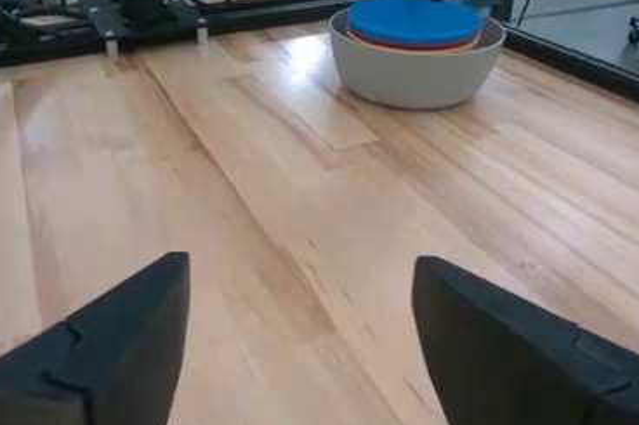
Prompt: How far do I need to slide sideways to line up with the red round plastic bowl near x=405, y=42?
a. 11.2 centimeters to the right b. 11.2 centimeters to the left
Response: a.

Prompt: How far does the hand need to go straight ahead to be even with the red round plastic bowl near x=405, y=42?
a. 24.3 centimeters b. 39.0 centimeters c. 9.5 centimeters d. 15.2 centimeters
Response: b.

